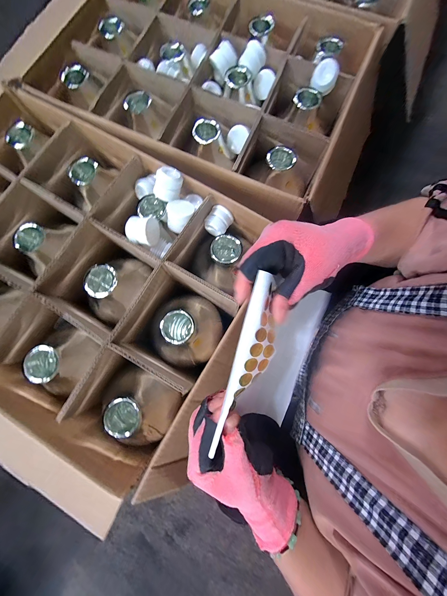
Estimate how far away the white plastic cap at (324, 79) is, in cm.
39.7
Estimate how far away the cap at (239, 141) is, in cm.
43.1
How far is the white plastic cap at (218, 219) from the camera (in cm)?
38.4
